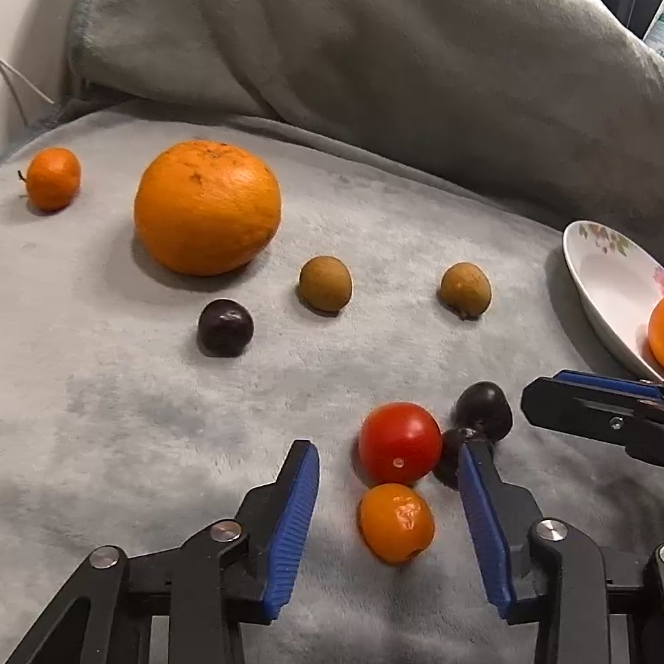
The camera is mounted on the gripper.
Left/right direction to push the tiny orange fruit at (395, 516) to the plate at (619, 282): right.
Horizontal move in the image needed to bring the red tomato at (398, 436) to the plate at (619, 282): right.
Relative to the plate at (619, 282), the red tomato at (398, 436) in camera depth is closer.
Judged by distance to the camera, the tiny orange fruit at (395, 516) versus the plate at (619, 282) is closer.
